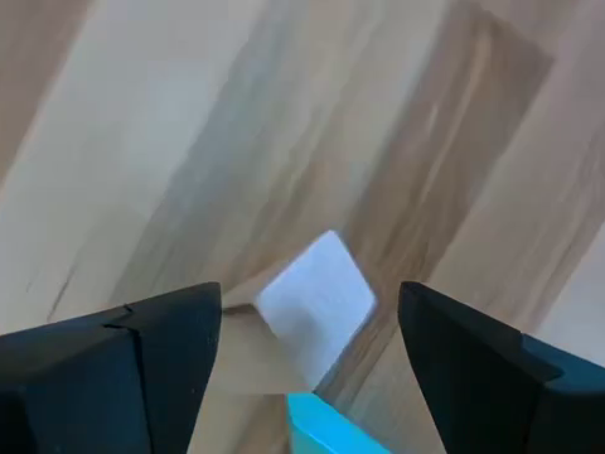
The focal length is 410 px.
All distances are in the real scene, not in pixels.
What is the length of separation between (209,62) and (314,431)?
0.114m

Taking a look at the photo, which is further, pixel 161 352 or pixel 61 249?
pixel 61 249

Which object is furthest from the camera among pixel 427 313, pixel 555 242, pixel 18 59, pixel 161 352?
pixel 555 242

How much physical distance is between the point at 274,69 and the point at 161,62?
0.033m

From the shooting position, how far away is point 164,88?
119mm

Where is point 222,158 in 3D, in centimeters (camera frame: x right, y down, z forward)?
(-2.5, -2.1, 12.3)

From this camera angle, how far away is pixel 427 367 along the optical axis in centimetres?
9.2

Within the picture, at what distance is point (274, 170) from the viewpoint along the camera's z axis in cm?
12.6

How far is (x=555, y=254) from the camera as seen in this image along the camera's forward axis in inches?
5.62

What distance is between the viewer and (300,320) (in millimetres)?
111

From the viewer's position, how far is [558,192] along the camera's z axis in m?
0.141

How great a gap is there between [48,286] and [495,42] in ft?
0.521

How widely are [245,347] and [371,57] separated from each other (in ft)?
0.311

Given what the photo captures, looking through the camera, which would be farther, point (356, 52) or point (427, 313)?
point (356, 52)

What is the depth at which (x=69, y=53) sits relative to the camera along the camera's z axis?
114 millimetres

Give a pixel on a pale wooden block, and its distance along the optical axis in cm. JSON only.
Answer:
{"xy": [315, 300], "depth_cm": 11.4}

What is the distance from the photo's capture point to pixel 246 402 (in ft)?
0.434

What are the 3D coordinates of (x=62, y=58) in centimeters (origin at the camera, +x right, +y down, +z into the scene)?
(-7.0, -4.9, 11.4)

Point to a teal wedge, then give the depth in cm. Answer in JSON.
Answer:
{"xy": [334, 426], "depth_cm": 12.4}
